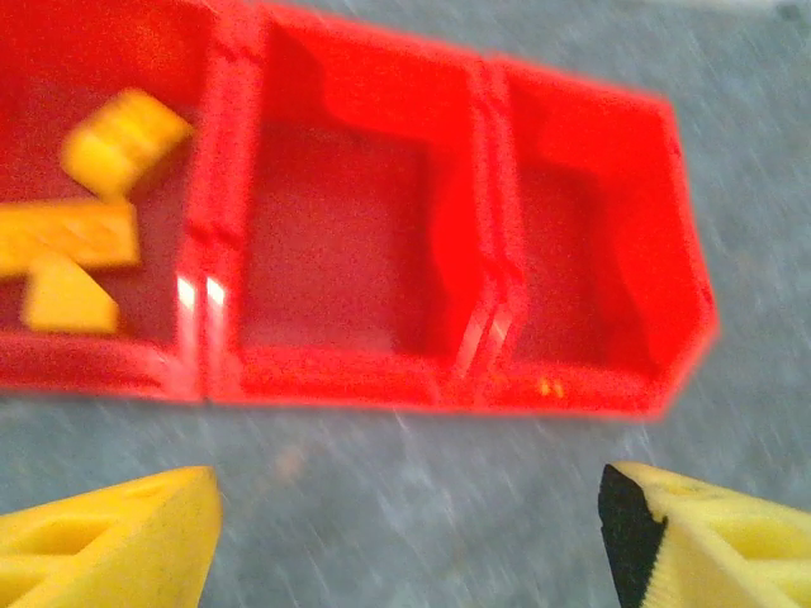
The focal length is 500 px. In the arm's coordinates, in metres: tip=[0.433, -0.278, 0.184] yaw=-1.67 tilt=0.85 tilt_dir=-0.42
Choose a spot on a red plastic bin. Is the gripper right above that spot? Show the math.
Red plastic bin: at (103, 367)
Where the gripper would land: (297, 486)
Error right in the image ≈ -0.086 m
Error up in the image ≈ 0.047 m
Image right, in the arm's axes = (cos(yaw), sin(yaw)) = (cos(-1.67), sin(-1.67)) = (-0.099, -0.995)
Image up, in the arm's axes = (-sin(yaw), cos(yaw)) = (0.995, -0.099)
Move = error right × image right + error up × image up = -0.086 × (-0.099, -0.995) + 0.047 × (0.995, -0.099) = (0.055, 0.081) m
Goal = tip + move = (0.433, -0.278) + (0.055, 0.081) = (0.488, -0.197) m
Length of the move = √(0.055² + 0.081²) = 0.098 m
Lined up (within 0.02 m)? 0.098 ≥ 0.02, so no
